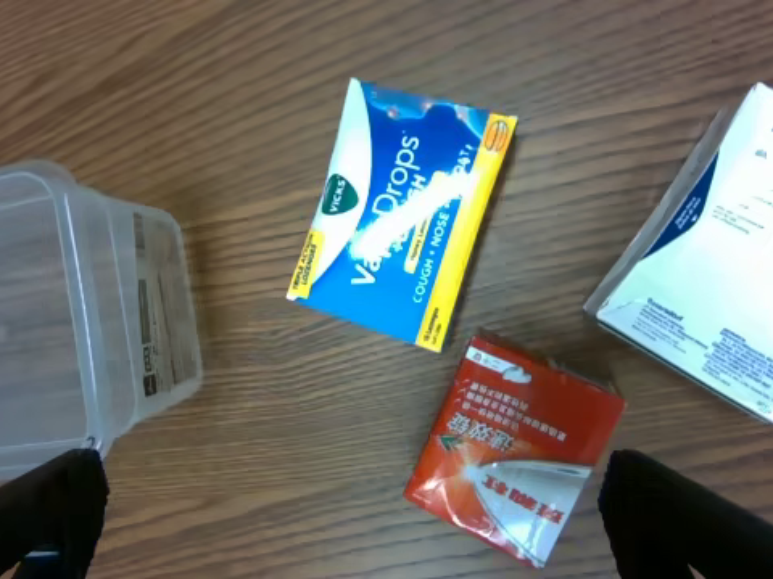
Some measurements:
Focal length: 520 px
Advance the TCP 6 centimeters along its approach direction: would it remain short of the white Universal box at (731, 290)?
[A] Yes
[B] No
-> A
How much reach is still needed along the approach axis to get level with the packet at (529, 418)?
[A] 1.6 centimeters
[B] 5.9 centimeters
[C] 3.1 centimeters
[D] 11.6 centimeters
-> D
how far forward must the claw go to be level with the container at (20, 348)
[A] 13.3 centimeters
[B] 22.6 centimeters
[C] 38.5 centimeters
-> B
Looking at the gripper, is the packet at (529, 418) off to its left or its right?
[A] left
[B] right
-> B
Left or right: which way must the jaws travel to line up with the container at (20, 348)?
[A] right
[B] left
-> B
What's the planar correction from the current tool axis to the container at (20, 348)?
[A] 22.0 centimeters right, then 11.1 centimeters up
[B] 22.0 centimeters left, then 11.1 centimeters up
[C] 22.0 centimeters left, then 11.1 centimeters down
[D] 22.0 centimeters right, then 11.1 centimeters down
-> C
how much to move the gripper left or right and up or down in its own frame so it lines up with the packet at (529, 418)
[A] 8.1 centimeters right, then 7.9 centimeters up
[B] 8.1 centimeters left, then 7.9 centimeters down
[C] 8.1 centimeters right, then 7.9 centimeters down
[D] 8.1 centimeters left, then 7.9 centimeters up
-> C
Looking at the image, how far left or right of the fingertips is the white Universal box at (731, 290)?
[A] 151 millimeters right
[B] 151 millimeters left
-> A
